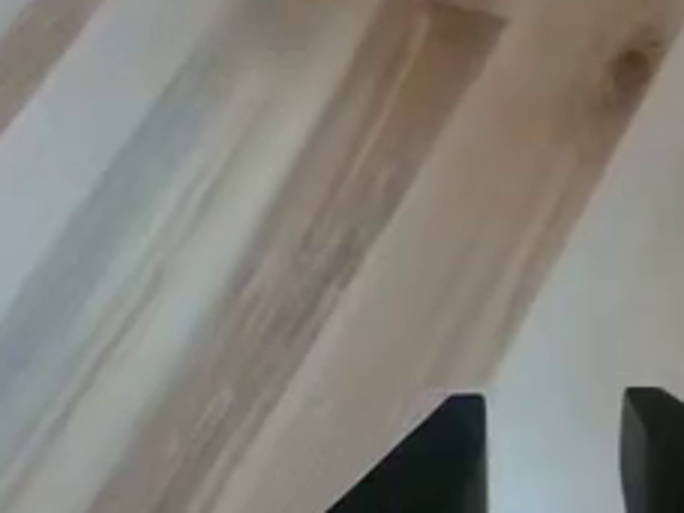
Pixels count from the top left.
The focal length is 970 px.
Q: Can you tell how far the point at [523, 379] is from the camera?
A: 20.7 cm.
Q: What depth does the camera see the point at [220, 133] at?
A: Approximately 27.2 cm.
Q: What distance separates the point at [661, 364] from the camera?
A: The camera is 19.7 cm from the point at [661, 364].
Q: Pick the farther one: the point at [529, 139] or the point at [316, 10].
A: The point at [316, 10] is the farther one.
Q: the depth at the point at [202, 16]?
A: Around 29.5 cm.
